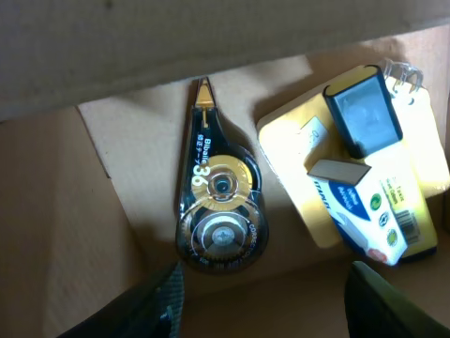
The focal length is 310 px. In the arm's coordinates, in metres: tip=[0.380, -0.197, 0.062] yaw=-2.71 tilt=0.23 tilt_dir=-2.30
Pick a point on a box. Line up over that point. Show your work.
Box: at (60, 202)
Spot straight below the gripper: (235, 197)
Gap right in the image ≈ -0.065 m
Gap up in the image ≈ 0.017 m
Image right, in the arm's axes = (cos(yaw), sin(yaw)) = (cos(-2.71), sin(-2.71)) = (-0.908, -0.418)
Image up, in the arm's axes = (-sin(yaw), cos(yaw)) = (0.418, -0.908)
Move = gap right × image right + gap up × image up = -0.065 × (-0.908, -0.418) + 0.017 × (0.418, -0.908) = (0.066, 0.012) m
New position = tip + move = (0.380, -0.197) + (0.066, 0.012) = (0.446, -0.185) m
Length of the move = √(0.066² + 0.012²) = 0.067 m
Lined up before moving (within 0.02 m)? 0.067 ≥ 0.02, so no
